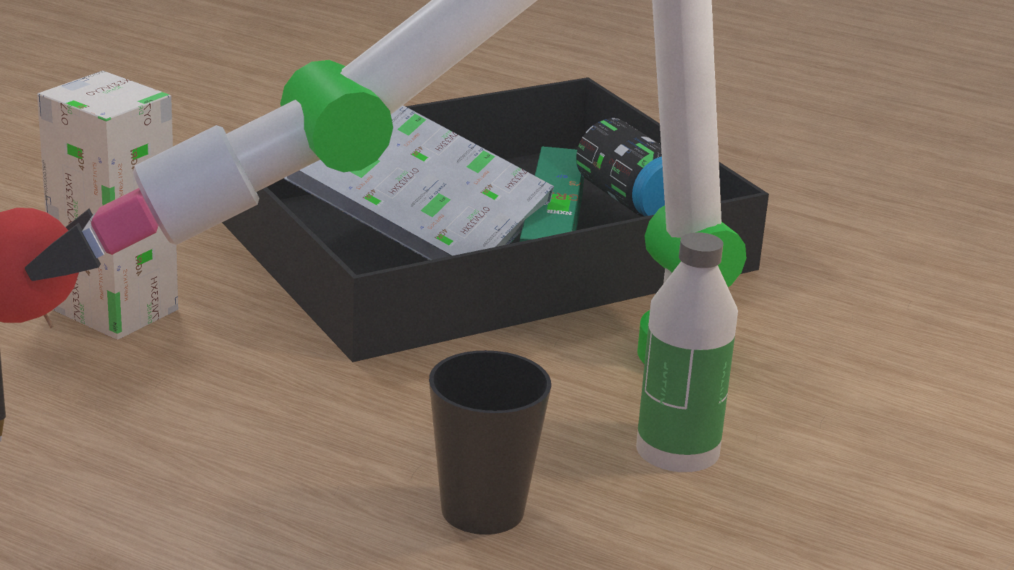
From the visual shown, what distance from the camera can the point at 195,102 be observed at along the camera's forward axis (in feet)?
6.242

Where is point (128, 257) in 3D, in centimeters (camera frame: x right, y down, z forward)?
(-29.8, -2.1, 143.4)

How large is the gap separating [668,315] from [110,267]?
450 mm

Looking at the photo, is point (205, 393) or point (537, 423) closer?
point (537, 423)

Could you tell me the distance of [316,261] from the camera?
4.820ft

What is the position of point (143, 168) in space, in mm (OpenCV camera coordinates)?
(-234, -75, 1174)

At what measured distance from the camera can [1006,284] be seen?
162.8cm

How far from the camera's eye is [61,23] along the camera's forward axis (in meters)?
2.090

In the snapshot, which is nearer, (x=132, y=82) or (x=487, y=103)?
(x=132, y=82)

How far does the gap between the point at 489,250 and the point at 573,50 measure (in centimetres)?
68.7

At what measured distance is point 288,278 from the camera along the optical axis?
5.027 ft

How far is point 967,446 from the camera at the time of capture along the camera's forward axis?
4.532 feet

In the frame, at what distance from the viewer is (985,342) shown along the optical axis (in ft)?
5.018

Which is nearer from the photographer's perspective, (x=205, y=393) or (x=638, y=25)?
(x=205, y=393)

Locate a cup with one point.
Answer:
(487, 440)

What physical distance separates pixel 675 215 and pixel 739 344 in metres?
0.160

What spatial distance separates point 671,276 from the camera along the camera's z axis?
4.230ft

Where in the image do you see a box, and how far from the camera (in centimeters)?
[97,173], 139.4 centimeters

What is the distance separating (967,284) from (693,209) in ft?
1.188
